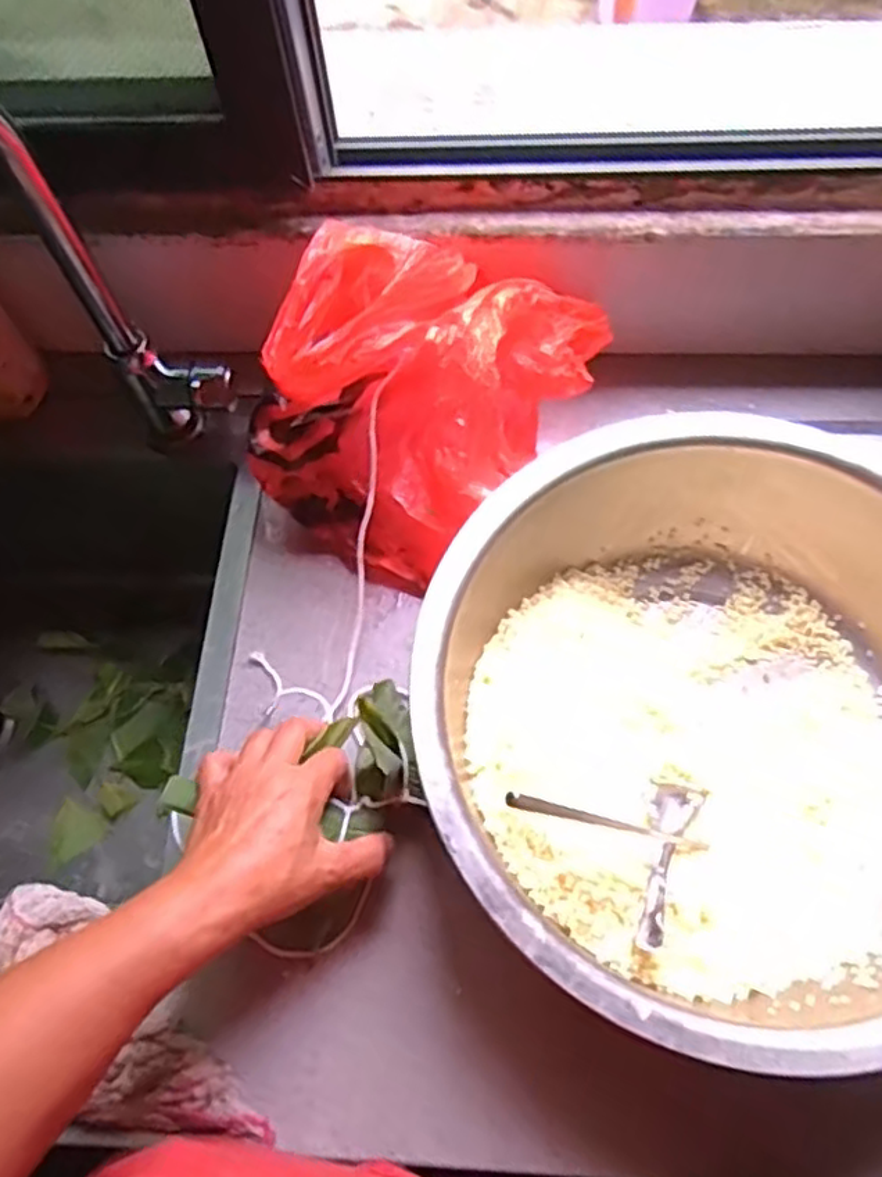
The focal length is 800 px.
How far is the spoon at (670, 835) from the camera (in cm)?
45.6
